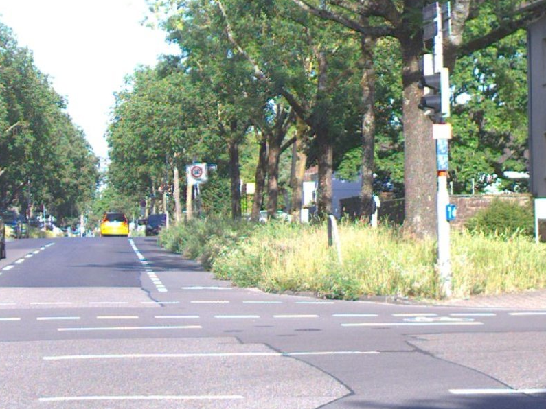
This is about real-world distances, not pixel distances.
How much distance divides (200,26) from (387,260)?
4063 cm

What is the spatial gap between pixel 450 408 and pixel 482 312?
11581mm

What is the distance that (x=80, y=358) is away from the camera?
20638mm

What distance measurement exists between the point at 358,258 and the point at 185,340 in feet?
34.6

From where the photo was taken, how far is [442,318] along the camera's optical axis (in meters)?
26.2

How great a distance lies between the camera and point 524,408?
15.7 m

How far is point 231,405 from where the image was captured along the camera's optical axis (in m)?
16.3

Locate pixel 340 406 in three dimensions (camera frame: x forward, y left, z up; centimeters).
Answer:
(1604, -46, -136)

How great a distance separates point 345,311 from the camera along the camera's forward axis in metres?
27.8

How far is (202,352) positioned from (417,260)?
34.5 feet

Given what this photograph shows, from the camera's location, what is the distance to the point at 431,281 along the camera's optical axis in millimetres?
30934

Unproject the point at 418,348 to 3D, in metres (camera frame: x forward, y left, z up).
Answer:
(21.51, -1.32, -1.30)

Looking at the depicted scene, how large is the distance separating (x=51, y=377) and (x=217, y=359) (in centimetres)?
216

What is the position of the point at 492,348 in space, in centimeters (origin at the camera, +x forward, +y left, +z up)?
(2105, -195, -127)

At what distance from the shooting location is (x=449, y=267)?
103ft

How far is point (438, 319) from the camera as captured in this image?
26.0 m

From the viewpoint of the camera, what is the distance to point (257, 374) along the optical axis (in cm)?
1861

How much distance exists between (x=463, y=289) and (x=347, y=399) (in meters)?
14.3
